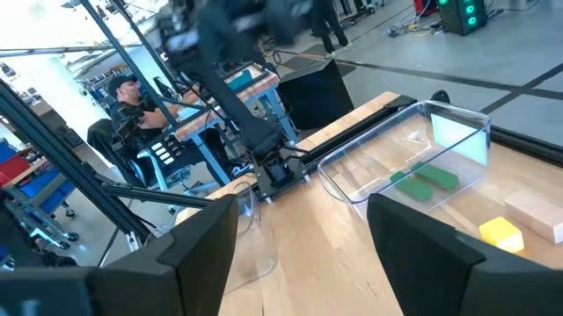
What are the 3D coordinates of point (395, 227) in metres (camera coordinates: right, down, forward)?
(0.036, 0.023, 0.087)

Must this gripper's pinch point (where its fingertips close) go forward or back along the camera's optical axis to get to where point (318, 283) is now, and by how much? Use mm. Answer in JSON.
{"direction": "forward", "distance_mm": 315}

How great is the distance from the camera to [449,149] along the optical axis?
1.261 ft

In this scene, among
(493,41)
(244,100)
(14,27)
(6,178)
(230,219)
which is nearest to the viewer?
(230,219)

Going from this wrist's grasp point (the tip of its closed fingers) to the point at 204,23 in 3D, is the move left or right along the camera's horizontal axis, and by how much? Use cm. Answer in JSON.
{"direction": "left", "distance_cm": 9.7}

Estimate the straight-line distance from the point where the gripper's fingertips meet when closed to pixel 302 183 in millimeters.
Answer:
563

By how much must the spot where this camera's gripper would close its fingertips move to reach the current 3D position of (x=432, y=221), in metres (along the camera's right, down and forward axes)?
(0.032, 0.000, -0.031)

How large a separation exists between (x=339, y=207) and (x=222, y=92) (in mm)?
351

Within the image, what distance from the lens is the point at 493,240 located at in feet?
1.08

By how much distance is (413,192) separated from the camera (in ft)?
1.37

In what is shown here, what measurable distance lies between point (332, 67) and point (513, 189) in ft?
7.34

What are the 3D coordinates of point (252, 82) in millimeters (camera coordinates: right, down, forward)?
(-174, -478, 1849)

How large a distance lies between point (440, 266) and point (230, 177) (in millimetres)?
2007

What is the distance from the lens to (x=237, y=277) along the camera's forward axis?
513 mm

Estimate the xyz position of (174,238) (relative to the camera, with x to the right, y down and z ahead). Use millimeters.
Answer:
(-26, 20, 69)

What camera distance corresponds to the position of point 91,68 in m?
4.19

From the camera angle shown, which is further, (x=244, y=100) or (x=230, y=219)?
(x=244, y=100)

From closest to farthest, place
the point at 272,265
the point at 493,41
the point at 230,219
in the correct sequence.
1. the point at 230,219
2. the point at 272,265
3. the point at 493,41

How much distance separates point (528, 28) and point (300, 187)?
295.2cm

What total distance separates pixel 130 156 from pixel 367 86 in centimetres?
233.6

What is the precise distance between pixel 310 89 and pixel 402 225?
2.52 metres

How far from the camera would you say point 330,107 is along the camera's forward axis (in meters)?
2.51

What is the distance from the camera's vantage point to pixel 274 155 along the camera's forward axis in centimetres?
67.8

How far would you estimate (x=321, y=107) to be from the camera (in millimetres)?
2549

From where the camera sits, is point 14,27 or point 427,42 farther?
point 14,27

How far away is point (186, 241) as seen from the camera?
6.7 centimetres

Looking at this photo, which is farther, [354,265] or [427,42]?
[427,42]
